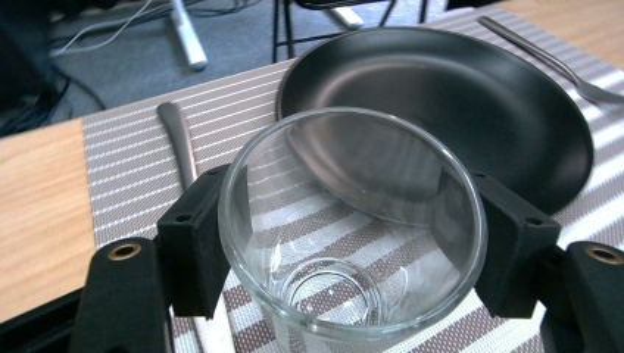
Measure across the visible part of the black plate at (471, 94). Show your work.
True size ≈ 21.0 cm
Edge pixels: (305, 53), (593, 154)
Apparent size = √((593 - 305)² + (154 - 53)²) = 305 px
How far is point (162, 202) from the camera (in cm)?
20.9
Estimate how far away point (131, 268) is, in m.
0.062
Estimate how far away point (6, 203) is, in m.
0.210
